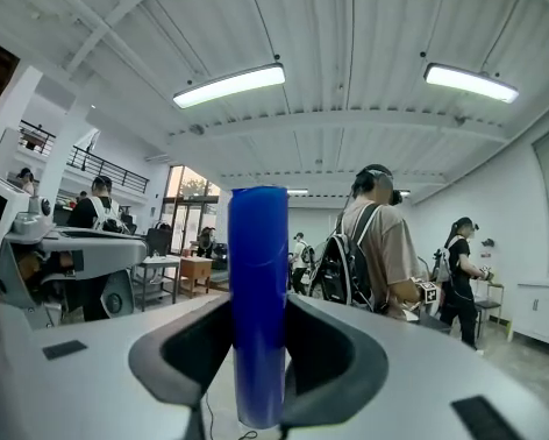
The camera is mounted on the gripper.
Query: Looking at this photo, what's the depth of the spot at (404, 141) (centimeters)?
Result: 229.2 centimeters
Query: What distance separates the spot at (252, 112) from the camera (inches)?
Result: 81.1 inches
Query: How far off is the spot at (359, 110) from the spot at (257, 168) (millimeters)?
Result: 2410 millimeters
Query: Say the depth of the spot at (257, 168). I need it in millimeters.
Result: 3755 millimeters
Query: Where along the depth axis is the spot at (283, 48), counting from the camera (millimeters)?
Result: 1178 millimeters
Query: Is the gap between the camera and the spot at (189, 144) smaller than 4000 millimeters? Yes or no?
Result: yes
